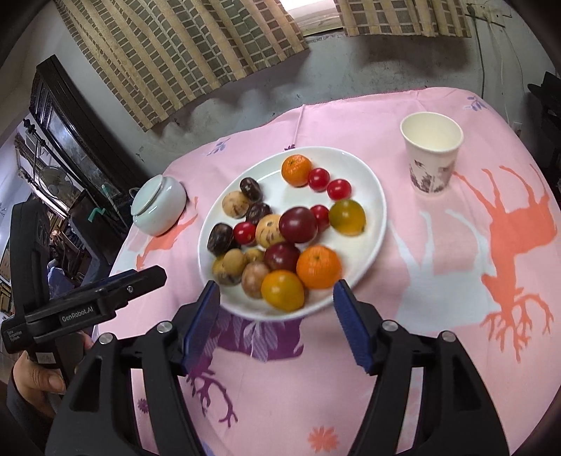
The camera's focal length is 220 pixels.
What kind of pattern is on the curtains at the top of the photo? The curtains have a checked, grid-like pattern in beige and darker tones.
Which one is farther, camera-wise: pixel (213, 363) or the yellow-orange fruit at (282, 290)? Pixel (213, 363)
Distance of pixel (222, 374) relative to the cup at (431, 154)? 32.8 centimetres
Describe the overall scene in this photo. A table with a pink patterned covering holds a round white plate of assorted fruit-like items, with a white cup and a lidded white container nearby. Black gripper fingers reach in from the bottom, and a hand holds another black device on the left. Behind the table are a gray wall and patterned curtains.
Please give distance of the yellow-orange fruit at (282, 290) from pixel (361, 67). 86.7 centimetres
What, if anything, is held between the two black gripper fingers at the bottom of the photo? The gripper fingers are open and holding nothing.
